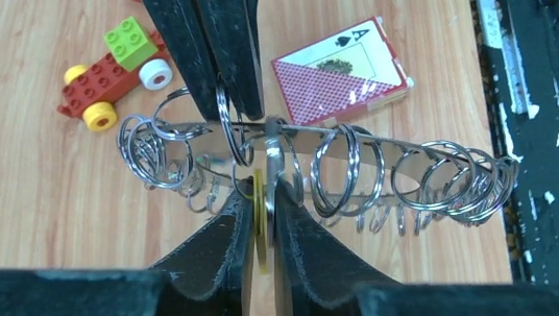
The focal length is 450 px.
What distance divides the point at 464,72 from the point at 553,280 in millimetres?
156

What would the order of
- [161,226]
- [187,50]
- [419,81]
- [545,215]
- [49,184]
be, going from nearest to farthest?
[187,50], [545,215], [419,81], [161,226], [49,184]

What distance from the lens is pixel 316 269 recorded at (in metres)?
0.082

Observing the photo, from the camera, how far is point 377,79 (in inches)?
13.25

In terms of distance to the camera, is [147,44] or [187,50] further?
[147,44]

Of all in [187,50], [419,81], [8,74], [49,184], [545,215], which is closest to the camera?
[187,50]

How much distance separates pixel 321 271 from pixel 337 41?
296mm

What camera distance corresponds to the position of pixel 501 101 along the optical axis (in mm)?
332

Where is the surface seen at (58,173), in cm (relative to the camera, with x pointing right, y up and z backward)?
(-20.4, -1.4, -41.1)

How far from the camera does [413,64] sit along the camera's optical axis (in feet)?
1.161

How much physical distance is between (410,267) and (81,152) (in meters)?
0.299

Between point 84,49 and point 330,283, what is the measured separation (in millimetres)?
436

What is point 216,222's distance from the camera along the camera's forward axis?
0.352 feet

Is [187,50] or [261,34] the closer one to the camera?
[187,50]

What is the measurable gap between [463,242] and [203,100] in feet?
0.878

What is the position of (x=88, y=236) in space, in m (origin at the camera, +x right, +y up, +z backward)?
(-0.166, -0.068, -0.389)

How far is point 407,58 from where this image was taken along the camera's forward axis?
0.356 m

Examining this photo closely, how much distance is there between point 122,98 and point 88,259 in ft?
0.477

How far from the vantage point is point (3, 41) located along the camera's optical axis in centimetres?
46.9

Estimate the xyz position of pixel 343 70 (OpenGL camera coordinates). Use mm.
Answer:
(49, 67, -345)

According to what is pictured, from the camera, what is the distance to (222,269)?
8.0cm

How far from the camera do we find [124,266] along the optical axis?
37.4 cm

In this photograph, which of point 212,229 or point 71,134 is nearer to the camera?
point 212,229
